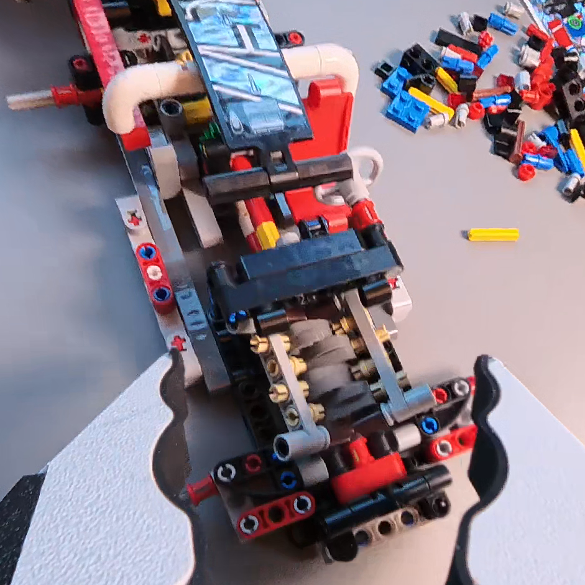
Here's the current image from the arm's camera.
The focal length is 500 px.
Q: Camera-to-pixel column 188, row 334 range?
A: Approximately 167 mm.
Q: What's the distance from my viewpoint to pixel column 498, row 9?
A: Approximately 297 mm.
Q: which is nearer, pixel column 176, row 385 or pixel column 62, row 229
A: Pixel column 176, row 385.
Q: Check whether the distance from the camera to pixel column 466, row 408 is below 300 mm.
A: Yes.
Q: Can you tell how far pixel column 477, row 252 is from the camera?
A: Approximately 220 mm.
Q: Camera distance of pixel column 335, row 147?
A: Approximately 188 mm.
